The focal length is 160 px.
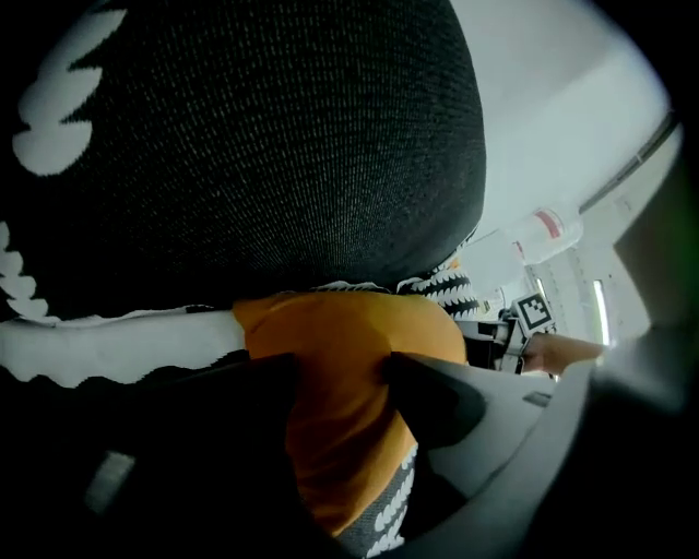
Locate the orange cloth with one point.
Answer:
(339, 326)

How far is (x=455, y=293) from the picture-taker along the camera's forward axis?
1.276 feet

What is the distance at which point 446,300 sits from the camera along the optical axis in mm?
383
